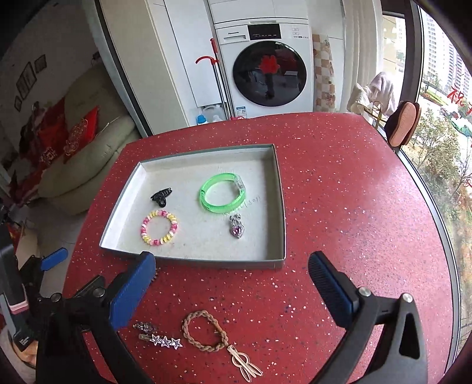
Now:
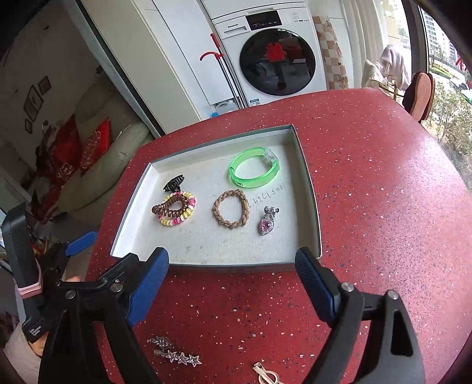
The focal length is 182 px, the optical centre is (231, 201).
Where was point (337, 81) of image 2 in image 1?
[325, 98]
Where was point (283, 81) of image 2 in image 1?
[272, 92]
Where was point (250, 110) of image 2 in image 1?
[236, 123]
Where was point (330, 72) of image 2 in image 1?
[320, 89]
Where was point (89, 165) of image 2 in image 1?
[72, 152]
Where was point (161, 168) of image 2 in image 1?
[149, 168]
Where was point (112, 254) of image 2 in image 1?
[98, 245]
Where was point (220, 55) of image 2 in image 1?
[215, 61]
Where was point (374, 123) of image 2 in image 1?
[348, 149]
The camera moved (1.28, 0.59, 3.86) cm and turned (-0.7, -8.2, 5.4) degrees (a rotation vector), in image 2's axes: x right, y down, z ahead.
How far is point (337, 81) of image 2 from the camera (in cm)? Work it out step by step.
Same point in image 1: (325, 98)
Lens distortion: too large to triangulate
Estimated depth: about 92.0 cm
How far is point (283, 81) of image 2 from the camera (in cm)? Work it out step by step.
Same point in image 1: (272, 92)
Lens distortion: too large to triangulate
Estimated depth: about 97.6 cm
